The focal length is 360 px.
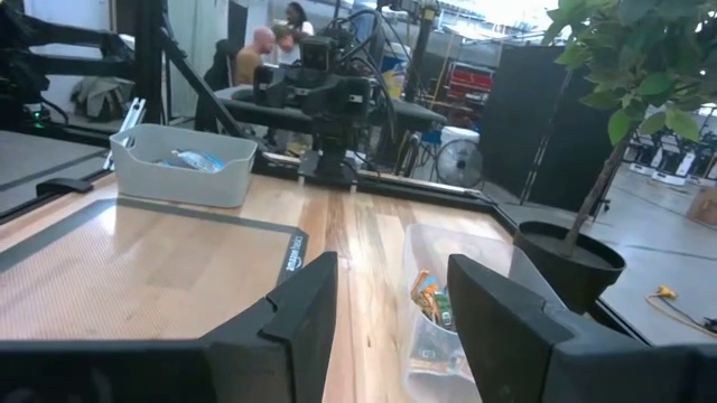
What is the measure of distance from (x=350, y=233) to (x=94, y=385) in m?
0.54

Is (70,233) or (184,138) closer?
(70,233)

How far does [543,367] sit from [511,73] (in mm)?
4635

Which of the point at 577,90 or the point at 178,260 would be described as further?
the point at 577,90

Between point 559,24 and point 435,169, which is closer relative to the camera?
point 559,24

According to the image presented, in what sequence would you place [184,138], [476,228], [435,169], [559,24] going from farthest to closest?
[435,169] > [476,228] > [184,138] > [559,24]

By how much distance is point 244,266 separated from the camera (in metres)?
0.43

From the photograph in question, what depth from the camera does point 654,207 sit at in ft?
18.23

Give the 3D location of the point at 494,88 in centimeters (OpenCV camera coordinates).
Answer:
(160.3, -134.9, 427.0)

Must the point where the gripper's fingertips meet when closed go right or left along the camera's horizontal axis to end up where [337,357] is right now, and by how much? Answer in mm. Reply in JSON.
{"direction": "left", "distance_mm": 30}

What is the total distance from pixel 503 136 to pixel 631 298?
2135 mm

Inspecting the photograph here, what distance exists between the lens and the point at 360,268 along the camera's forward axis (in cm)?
47.8

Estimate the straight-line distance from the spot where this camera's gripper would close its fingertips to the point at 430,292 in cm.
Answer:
28.3

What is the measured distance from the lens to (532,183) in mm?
3945

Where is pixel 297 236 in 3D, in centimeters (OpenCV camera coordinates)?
(-8.9, 4.9, 52.4)

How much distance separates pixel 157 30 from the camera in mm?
635

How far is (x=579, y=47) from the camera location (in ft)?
1.32

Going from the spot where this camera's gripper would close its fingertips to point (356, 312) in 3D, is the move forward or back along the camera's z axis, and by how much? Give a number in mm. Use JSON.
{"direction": "forward", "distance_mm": 281}

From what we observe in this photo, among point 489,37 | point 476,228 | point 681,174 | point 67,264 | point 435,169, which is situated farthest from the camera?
point 681,174

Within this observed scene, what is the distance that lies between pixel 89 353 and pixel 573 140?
4501 mm

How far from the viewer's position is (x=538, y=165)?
3.89 metres

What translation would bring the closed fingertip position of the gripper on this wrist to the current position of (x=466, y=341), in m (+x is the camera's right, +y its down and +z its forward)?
(0.017, 0.017, -0.017)

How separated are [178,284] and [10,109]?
655 millimetres

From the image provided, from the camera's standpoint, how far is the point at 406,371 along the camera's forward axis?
1.021 feet

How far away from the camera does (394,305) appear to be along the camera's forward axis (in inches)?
16.41

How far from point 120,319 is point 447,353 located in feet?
0.91

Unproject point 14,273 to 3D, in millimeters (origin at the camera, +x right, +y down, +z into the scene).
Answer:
(-325, 67, 338)
